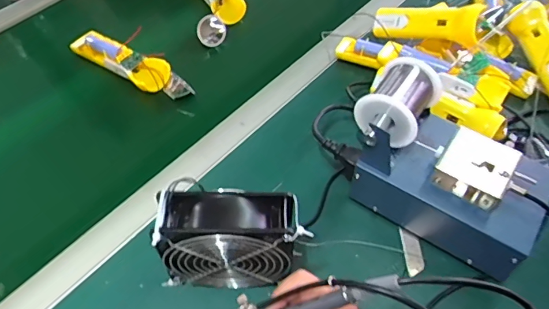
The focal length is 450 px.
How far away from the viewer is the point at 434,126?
488 millimetres

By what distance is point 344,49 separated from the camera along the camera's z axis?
638 mm

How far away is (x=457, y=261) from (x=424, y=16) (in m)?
0.326

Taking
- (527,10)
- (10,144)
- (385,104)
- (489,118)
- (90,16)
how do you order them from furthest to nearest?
(10,144)
(90,16)
(527,10)
(489,118)
(385,104)

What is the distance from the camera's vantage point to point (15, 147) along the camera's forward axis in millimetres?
1119

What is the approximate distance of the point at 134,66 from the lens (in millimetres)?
628

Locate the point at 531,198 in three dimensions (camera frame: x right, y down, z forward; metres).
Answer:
(0.241, 0.042, 0.416)

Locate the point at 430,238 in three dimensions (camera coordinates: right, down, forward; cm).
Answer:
(16.5, 8.9, 47.1)

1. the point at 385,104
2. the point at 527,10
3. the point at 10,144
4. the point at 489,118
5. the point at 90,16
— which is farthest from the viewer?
the point at 10,144

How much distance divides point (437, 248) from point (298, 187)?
188 mm

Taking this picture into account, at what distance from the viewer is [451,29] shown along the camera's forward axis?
578 millimetres

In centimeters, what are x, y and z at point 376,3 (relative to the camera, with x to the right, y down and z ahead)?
(25.1, -37.1, 109.5)

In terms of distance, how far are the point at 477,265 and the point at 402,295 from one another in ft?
0.676

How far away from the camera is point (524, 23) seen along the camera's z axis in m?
0.601

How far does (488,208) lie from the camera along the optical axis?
16.98 inches

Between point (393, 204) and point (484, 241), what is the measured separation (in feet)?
0.308

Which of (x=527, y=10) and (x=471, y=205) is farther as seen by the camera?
(x=527, y=10)

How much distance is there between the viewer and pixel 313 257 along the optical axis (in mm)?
474

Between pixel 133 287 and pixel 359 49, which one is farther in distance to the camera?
pixel 359 49

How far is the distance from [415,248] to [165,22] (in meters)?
0.718

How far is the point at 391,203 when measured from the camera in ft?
1.543

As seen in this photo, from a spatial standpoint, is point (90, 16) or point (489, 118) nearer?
point (489, 118)

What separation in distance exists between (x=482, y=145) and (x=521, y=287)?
5.83 inches
